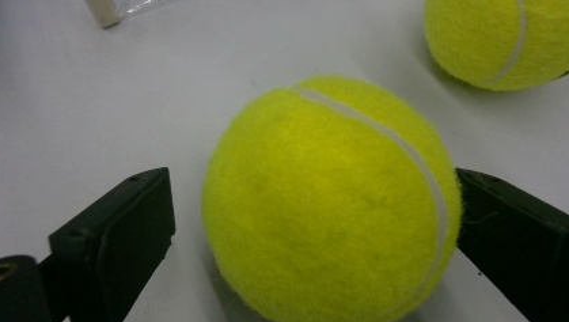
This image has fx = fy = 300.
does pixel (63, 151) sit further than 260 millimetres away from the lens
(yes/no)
no
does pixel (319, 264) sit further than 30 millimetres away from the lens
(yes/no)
yes
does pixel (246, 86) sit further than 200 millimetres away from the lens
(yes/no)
no
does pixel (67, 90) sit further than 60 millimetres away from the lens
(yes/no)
yes
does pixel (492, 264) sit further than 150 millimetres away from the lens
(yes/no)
no
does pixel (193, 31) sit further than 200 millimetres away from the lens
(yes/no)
no
